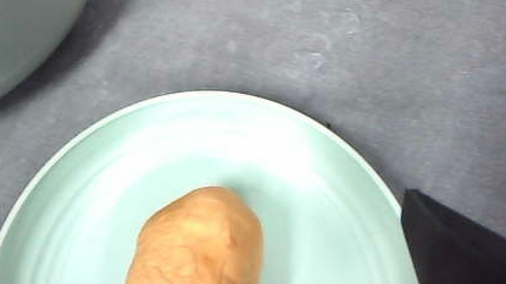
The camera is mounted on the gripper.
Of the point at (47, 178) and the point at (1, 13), the point at (1, 13) is higher.
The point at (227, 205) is 4.5 cm above the table.
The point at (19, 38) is 5.2 cm above the table.
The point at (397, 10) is 0.0 cm above the table.
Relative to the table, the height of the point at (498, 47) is 0.0 cm.
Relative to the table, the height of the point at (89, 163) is 1.8 cm.
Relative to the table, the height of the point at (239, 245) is 4.6 cm.
